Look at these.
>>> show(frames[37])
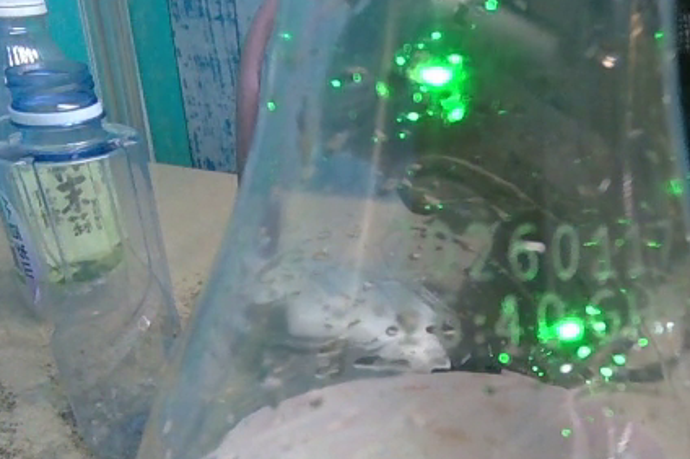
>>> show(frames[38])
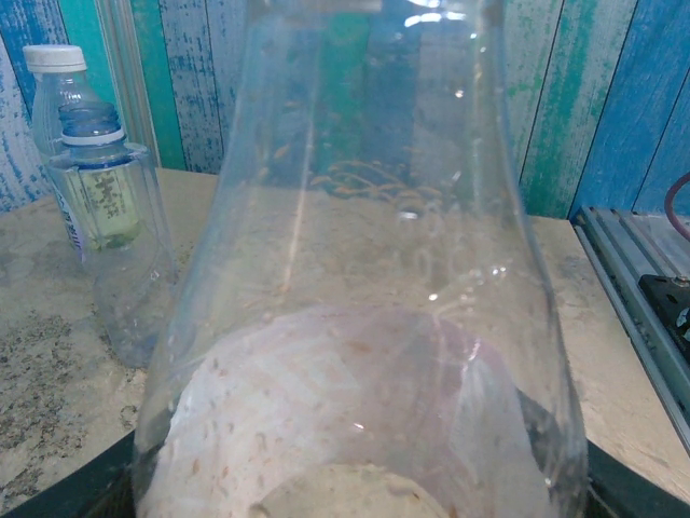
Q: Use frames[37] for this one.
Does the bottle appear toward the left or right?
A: left
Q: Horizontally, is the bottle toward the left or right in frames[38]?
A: left
